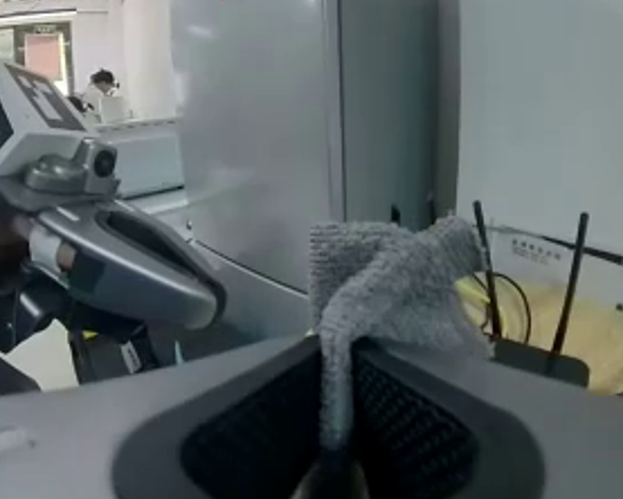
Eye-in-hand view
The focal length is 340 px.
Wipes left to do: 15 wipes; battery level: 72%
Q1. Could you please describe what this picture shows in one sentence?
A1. A close-up wrist-camera view shows a gripper with a fuzzy grey cloth in front of large grey cabinet-like surfaces, with another piece of robotic equipment on the left and a device with black antennas on the right.

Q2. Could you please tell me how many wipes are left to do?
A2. 15 wipes

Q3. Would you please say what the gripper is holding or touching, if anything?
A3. A grey cloth

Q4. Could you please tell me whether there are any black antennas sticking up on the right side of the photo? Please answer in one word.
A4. Yes

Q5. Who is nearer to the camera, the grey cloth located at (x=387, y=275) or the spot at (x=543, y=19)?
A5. The grey cloth located at (x=387, y=275), I think.

